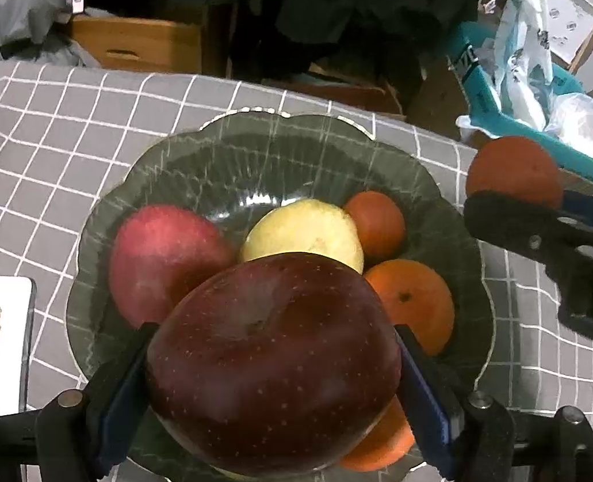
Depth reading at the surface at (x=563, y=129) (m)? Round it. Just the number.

0.44

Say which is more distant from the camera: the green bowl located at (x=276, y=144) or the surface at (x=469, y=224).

green bowl located at (x=276, y=144)

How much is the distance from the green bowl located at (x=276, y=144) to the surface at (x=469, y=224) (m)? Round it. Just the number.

0.17

